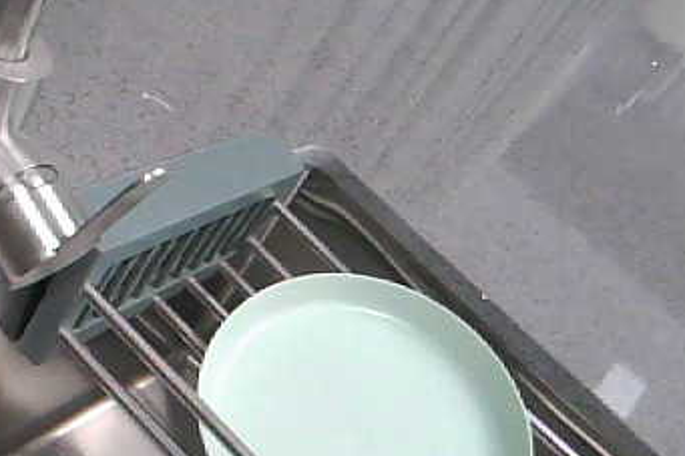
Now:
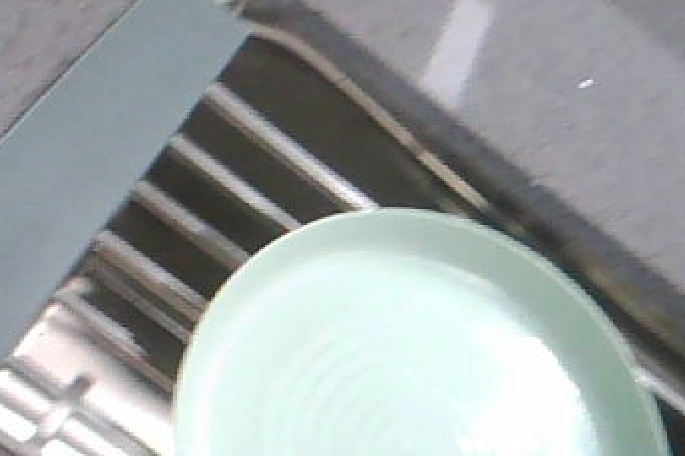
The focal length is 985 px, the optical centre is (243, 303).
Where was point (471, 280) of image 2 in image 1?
[423, 335]
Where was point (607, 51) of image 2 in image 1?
[571, 252]
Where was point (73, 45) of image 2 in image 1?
[196, 146]
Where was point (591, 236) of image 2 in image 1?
[523, 339]
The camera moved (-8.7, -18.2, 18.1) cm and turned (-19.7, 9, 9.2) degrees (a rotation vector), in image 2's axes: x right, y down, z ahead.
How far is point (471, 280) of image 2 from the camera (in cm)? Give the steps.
In image 1: (423, 335)
Lens distortion: small
Corrected for the turn = (423, 335) rotated by (19.7, -9, -9.2) degrees = (246, -29)
Shift in y = -29 - 280 = -309 px
Pixels from centre = -29 - 303 = -332 px
Depth = (focal length * move down - pixels from centre * move ahead) / shift = (985 * (-18.2) - (-332) * 18.1) / (-309) = (-17927 - (-6009.2)) / (-309) = -11917.8 / (-309) = 38.6 cm
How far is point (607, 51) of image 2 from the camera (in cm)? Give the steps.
In image 1: (571, 252)
Lens distortion: small
Corrected for the turn = (571, 252) rotated by (19.7, -9, -9.2) degrees = (386, -142)
Shift in x = 386 - 607 = -221 px
Pixels from centre = 386 - 243 = 143 px
Depth = (focal length * move right - pixels from centre * move ahead) / shift = (985 * (-8.7) - 143 * 18.1) / (-221) = (-8569.5 - 2588.3) / (-221) = -11157.8 / (-221) = 50.5 cm
